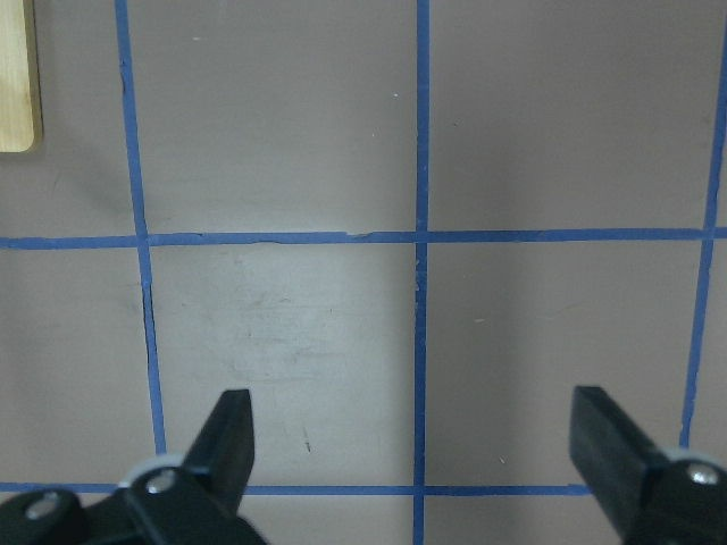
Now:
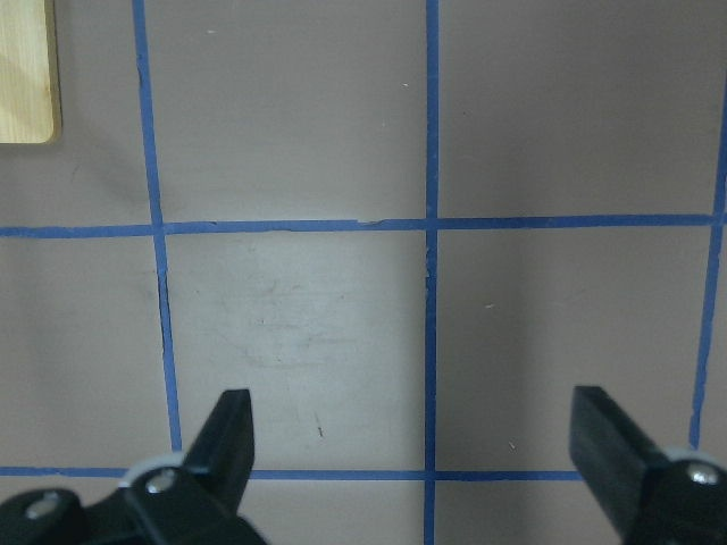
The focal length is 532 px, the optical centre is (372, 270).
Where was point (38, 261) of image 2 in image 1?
[18, 273]
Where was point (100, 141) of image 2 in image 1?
[82, 150]
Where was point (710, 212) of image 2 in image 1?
[701, 227]
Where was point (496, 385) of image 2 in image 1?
[487, 399]
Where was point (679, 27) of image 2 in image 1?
[672, 41]
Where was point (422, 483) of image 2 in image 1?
[410, 498]
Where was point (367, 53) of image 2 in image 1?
[357, 64]
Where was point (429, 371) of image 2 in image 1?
[419, 386]
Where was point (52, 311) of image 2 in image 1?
[33, 324]
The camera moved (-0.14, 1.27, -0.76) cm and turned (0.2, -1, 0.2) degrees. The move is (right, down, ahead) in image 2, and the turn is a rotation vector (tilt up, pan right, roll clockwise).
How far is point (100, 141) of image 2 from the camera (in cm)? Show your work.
Same point in image 1: (82, 150)
Lens distortion: small
Corrected for the turn = (82, 150) rotated by (-0.2, 1, -0.2) degrees = (94, 154)
Shift in y = 154 - 141 = 13 px
Pixels from centre = 154 - 270 = -116 px
Depth = (focal length * move down - pixels from centre * move ahead) / shift = (532 * 1.27 - (-116) * (-0.76)) / 13 = (675.64 - 88.16) / 13 = 587.48 / 13 = 45.2 cm
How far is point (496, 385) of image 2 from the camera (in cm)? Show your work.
Same point in image 1: (487, 399)
Lens distortion: small
Corrected for the turn = (487, 399) rotated by (-0.2, 1, -0.2) degrees = (497, 401)
Shift in y = 401 - 385 = 16 px
Pixels from centre = 401 - 270 = 131 px
Depth = (focal length * move down - pixels from centre * move ahead) / shift = (532 * 1.27 - 131 * (-0.76)) / 16 = (675.64 - (-99.56)) / 16 = 775.2 / 16 = 48.5 cm
